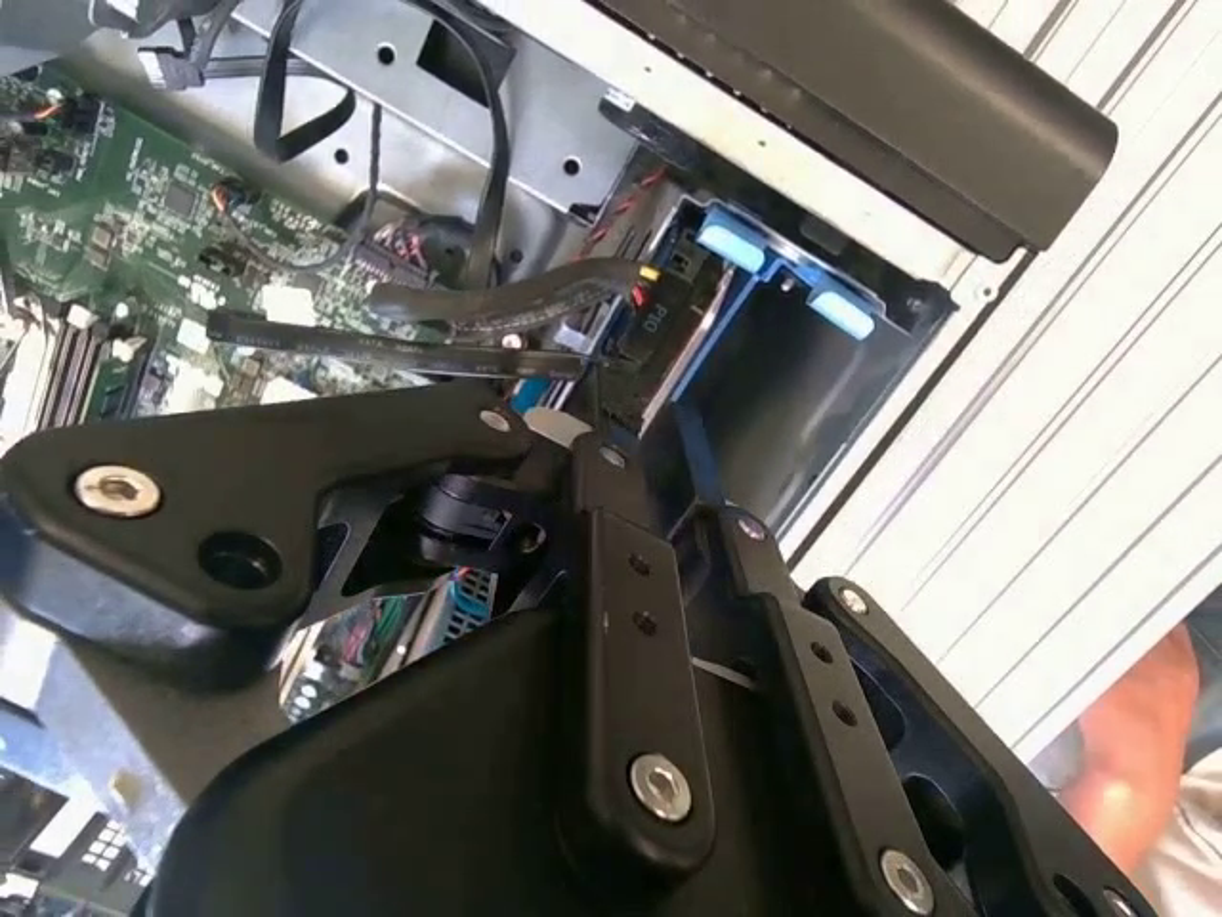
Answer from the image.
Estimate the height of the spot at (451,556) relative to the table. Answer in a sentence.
Measured up from the table, the spot at (451,556) is at 0.247 m.
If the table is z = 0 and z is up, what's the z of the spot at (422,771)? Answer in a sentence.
Measured up from the table, the spot at (422,771) is at 0.289 m.
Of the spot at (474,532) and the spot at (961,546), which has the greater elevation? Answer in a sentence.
The one that's higher is the spot at (474,532).
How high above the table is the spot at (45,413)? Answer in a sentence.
The spot at (45,413) is 0.020 m above the table.
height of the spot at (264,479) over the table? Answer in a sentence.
The spot at (264,479) is 0.266 m above the table.
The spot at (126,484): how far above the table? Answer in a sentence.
Relative to the table, the height of the spot at (126,484) is 0.274 m.
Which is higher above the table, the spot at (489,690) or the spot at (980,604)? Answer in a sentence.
The one that's higher is the spot at (489,690).
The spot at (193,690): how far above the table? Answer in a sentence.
Relative to the table, the height of the spot at (193,690) is 0.284 m.
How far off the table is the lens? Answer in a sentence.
The lens's height over the table is 0.337 m.
